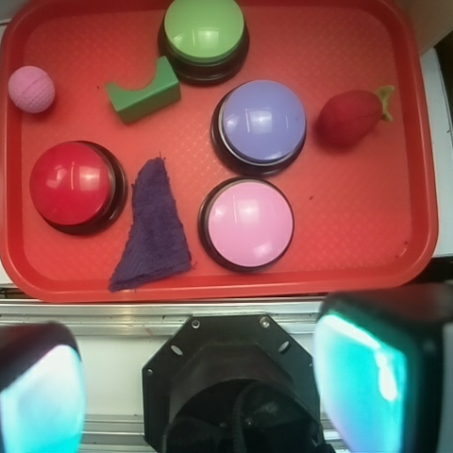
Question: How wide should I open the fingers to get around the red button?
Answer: 8.3 cm.

